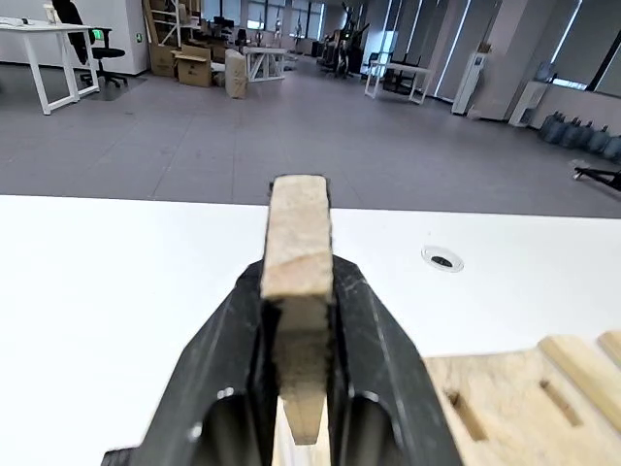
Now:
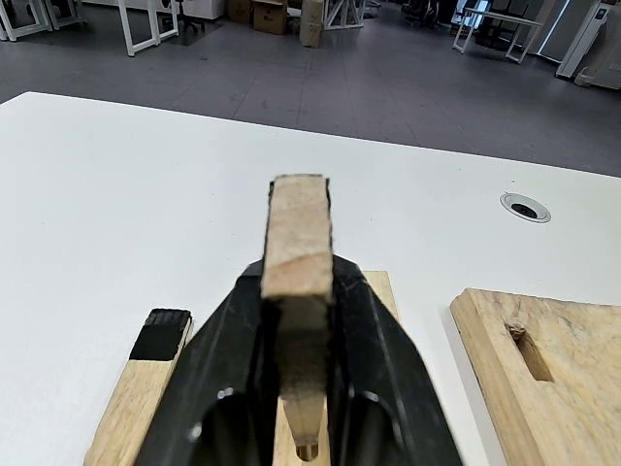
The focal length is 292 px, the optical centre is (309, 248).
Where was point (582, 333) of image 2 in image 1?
[504, 383]
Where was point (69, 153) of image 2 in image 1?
out of view
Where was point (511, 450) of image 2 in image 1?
out of view
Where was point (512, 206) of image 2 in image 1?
[431, 259]
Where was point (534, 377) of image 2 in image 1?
[472, 438]
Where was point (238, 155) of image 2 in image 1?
[180, 242]
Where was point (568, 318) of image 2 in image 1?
[491, 371]
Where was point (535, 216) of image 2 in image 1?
[450, 265]
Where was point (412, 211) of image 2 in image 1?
hidden
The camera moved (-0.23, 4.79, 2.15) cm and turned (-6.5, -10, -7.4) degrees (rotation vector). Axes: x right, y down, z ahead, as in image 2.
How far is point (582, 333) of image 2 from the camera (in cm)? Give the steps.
Same point in image 1: (504, 383)
Lens distortion: small
With the camera's turn undone = (504, 383) rotated by (6.5, 10, 7.4) degrees = (554, 389)
Parallax in y = 389 - 333 = 56 px
Pixels from centre = 389 - 248 = 141 px
Depth = (focal length * move down - pixels from centre * move ahead) / parallax = (292 * 4.79 - 141 * 2.15) / 56 = (1398.68 - 303.15) / 56 = 1095.53 / 56 = 19.6 cm
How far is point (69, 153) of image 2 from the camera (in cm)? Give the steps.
Same point in image 1: out of view, so can't triangulate
Depth by eye: about 32.0 cm
